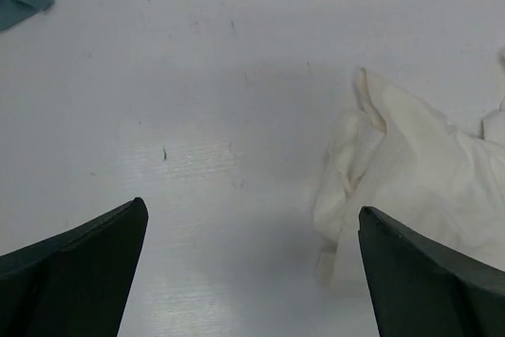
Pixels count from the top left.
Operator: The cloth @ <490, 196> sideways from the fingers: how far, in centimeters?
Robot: right 20.0
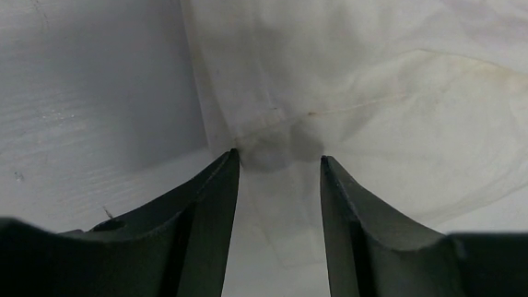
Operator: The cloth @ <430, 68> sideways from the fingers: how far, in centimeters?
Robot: right 6.8
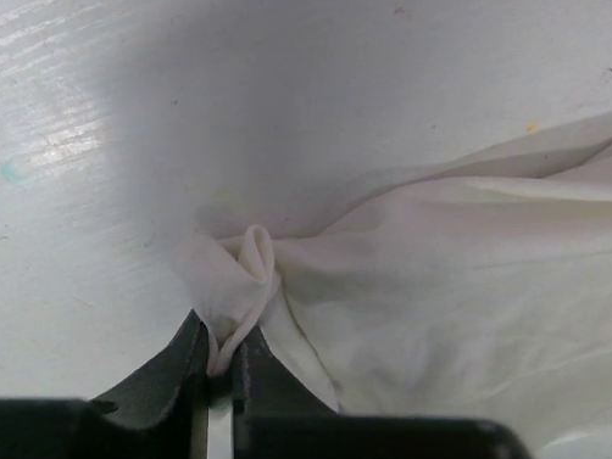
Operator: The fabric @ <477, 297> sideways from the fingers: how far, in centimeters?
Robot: right 9.0
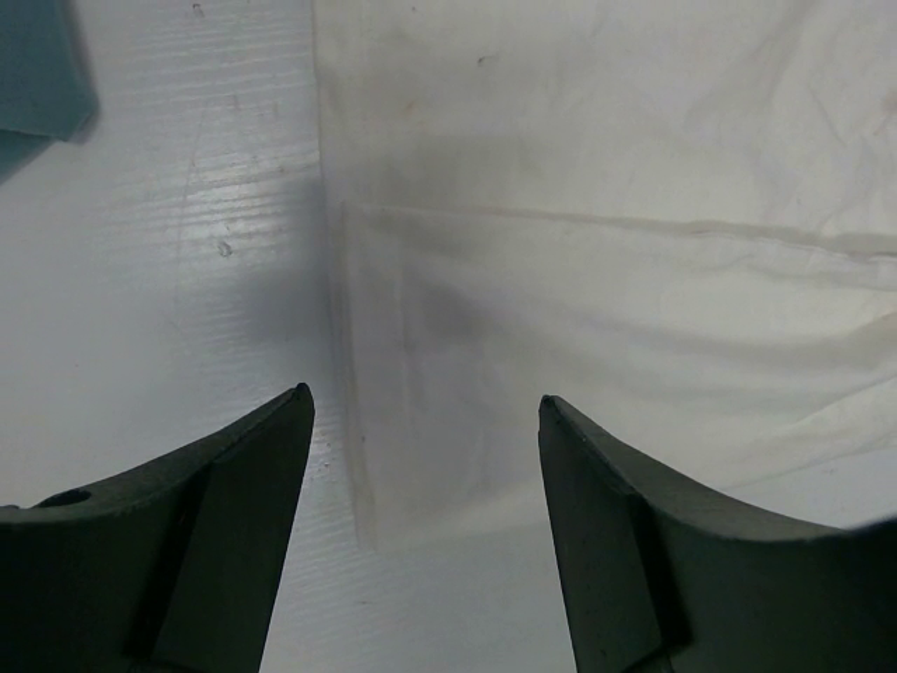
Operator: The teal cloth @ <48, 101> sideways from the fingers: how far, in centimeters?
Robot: left 12.0
